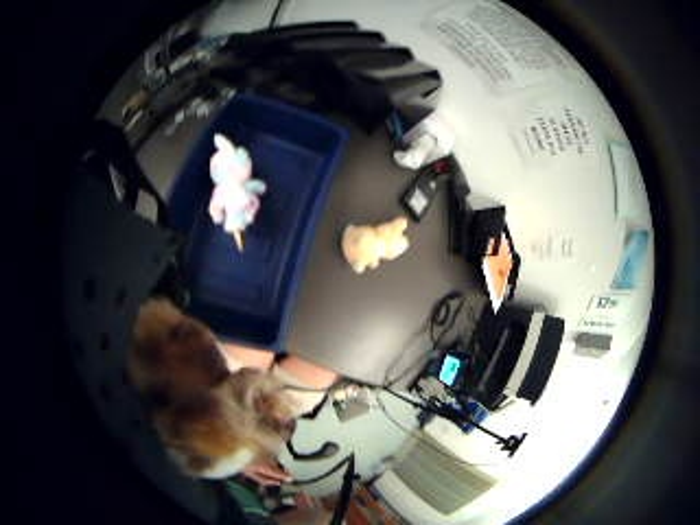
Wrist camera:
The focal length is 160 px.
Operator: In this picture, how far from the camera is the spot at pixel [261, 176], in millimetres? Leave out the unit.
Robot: 271
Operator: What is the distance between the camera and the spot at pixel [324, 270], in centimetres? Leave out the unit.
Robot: 33.4
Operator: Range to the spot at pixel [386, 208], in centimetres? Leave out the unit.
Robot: 39.9
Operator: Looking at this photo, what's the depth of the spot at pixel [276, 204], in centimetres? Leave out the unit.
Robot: 28.5
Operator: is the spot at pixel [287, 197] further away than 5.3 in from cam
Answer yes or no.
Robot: yes
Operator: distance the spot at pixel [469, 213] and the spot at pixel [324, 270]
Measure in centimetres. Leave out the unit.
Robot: 60.5
